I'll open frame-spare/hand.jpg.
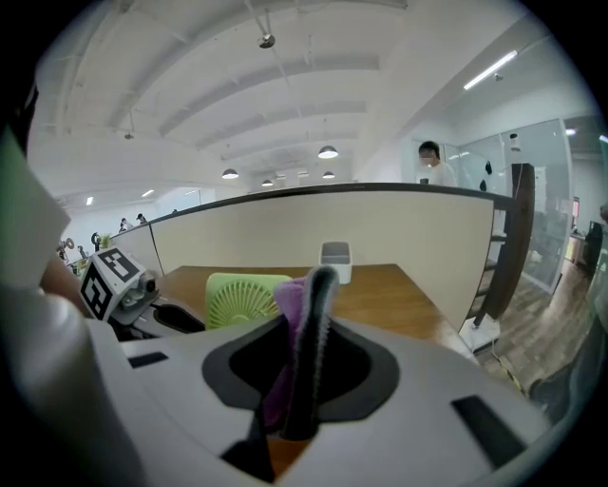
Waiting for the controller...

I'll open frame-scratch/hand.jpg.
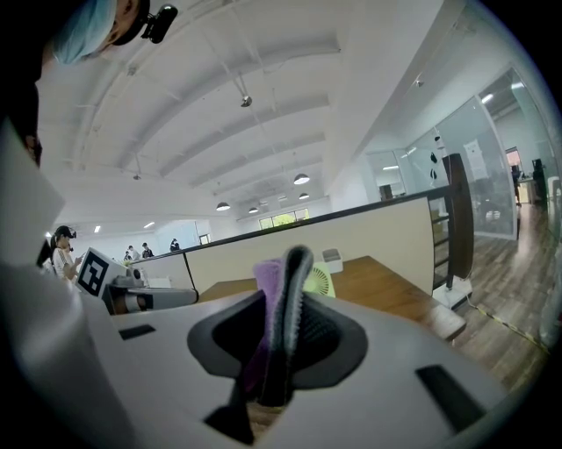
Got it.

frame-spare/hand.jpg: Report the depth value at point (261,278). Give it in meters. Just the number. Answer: 0.159
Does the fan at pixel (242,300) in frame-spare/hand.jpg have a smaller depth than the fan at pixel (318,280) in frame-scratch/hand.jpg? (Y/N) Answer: Y.
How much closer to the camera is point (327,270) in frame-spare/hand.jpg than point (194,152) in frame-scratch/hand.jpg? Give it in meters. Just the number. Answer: 3.043
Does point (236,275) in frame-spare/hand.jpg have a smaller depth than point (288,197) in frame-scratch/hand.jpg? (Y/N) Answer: Y.
